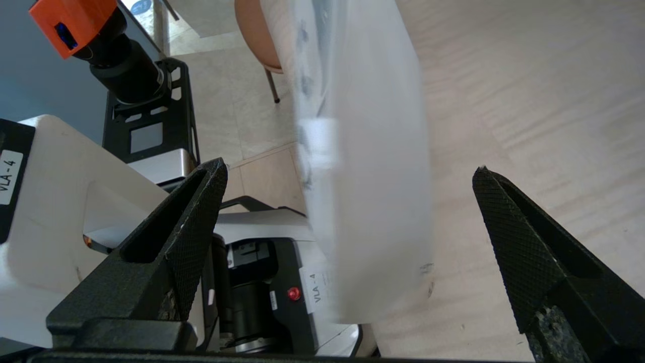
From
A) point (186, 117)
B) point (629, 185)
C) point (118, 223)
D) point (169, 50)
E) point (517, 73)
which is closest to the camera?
point (629, 185)

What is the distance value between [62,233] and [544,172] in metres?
0.338

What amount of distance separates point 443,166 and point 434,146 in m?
0.018

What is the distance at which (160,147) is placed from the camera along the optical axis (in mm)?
517

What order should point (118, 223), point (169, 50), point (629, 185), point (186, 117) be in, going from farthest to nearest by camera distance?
point (169, 50) > point (186, 117) > point (118, 223) > point (629, 185)

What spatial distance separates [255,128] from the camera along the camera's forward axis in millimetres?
1394

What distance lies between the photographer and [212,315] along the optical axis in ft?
1.364

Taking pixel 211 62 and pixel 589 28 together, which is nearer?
pixel 589 28

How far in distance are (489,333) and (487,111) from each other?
157 millimetres

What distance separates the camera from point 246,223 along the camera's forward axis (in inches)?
33.59

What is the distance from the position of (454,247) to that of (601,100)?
0.155m

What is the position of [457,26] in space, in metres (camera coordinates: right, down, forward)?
(0.120, -0.142, 0.291)

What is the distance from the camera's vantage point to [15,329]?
0.746 feet

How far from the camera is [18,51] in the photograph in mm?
772

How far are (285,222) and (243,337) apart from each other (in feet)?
0.945

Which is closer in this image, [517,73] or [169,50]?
[517,73]

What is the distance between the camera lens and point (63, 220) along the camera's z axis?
0.766 ft

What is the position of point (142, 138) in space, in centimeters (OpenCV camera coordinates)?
(-31.2, -7.6, 54.8)

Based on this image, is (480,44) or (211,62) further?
(211,62)

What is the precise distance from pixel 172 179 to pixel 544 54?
472mm

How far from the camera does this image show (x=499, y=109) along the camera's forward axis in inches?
9.61

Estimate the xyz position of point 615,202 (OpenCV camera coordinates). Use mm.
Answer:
(173, 12, 192)

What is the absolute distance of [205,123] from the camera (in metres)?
1.495
